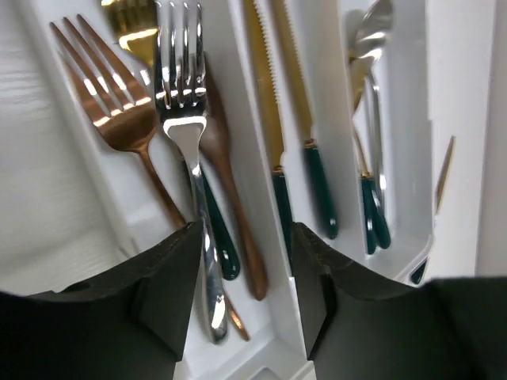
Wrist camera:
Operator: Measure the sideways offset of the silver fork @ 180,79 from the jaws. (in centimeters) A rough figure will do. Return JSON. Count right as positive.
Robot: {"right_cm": -3}
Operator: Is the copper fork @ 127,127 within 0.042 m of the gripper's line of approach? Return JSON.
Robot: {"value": false}
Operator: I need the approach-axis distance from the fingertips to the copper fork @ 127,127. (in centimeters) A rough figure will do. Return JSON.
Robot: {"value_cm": 3}
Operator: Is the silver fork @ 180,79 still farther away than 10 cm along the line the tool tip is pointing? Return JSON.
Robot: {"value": false}
